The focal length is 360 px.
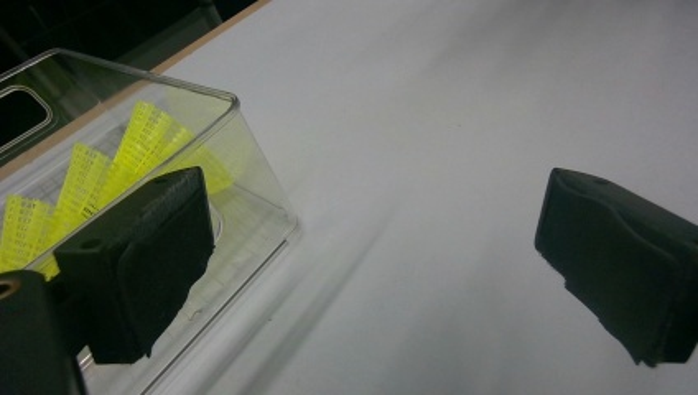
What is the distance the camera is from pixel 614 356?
11.7 cm

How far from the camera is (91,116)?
323mm

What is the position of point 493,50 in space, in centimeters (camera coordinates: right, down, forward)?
(10.7, -11.0, 26.4)

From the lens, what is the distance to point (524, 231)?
0.516 feet

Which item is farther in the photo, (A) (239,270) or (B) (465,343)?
(A) (239,270)

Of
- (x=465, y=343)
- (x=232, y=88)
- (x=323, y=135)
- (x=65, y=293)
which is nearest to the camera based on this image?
(x=65, y=293)

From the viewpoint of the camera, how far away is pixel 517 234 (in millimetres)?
157

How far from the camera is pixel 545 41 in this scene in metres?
0.254

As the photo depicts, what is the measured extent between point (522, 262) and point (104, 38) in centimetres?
181.7

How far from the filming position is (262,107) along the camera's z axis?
29.2cm

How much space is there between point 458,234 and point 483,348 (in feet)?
0.170

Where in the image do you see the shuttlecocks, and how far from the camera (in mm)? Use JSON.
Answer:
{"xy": [140, 140], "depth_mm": 180}

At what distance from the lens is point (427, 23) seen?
321 mm

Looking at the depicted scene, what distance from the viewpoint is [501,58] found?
25.3 cm

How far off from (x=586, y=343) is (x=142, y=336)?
135 millimetres

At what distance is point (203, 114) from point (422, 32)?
22.2 centimetres

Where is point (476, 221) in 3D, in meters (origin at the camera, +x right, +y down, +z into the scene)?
(0.060, 0.011, 0.167)
